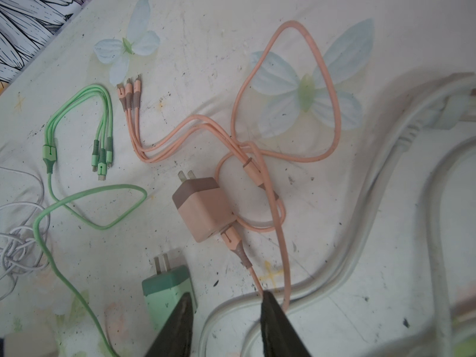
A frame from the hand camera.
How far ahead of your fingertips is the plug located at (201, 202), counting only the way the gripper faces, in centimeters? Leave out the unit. 7.7
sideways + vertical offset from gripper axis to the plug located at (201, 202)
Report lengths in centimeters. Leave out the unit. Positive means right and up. (-2.2, +0.4)
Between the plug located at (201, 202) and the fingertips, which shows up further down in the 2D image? the fingertips
